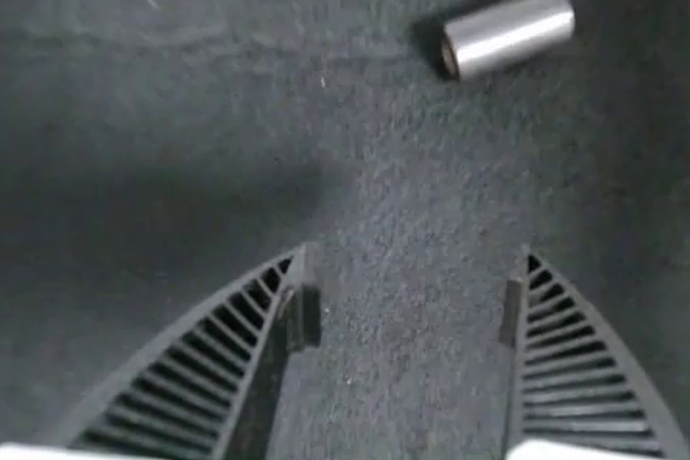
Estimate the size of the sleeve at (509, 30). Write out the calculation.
True span ≈ 3.8 cm
Endpoints: (441, 56), (571, 8)
Apparent span = √((571 − 441)² + (56 − 8)²) = 139 px
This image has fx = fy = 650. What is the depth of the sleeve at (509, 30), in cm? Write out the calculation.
Depth = focal length × true span / apparent span = 650 × 3.8 / 139 = 17.8 cm
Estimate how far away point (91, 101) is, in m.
0.196
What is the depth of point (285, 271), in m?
0.124
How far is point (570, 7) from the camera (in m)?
0.195
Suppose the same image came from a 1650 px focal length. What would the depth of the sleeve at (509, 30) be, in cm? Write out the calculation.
Depth = focal length × true span / apparent span = 1650 × 3.8 / 139 = 45.1 cm
